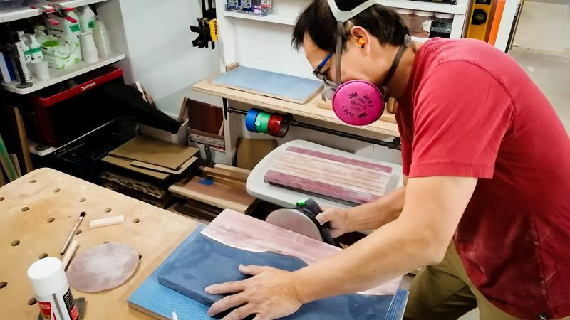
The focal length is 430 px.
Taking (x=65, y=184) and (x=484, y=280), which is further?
(x=65, y=184)

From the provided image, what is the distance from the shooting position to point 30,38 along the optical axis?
2186 mm

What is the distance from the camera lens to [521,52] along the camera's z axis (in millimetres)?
5223

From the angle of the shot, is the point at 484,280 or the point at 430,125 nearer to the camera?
the point at 430,125

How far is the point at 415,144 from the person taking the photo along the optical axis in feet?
2.50

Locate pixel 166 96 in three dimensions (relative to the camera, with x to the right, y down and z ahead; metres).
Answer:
(-0.76, -0.41, 2.76)

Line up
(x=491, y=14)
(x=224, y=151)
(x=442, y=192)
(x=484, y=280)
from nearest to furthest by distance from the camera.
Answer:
(x=442, y=192)
(x=484, y=280)
(x=491, y=14)
(x=224, y=151)

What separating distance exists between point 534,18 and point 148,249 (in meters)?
7.72

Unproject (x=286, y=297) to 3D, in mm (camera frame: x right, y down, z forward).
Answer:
(2, 267, 831)

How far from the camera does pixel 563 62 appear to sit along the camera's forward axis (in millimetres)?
4930

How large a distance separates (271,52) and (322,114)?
0.58m

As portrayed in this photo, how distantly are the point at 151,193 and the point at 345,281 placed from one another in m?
1.94

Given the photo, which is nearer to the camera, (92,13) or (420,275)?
(420,275)

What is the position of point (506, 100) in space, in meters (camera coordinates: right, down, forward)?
(0.38, -0.10, 0.74)

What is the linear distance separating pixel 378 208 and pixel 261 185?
0.76 metres

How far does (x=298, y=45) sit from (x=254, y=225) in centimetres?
46

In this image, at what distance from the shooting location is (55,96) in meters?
2.28

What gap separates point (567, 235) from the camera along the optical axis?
0.88 metres

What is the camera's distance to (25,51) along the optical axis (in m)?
2.16

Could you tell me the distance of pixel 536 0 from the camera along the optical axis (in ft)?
26.5

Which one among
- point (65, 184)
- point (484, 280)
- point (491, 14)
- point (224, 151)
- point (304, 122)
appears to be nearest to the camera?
point (484, 280)

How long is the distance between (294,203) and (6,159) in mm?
1609

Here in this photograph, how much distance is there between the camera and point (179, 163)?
251 cm
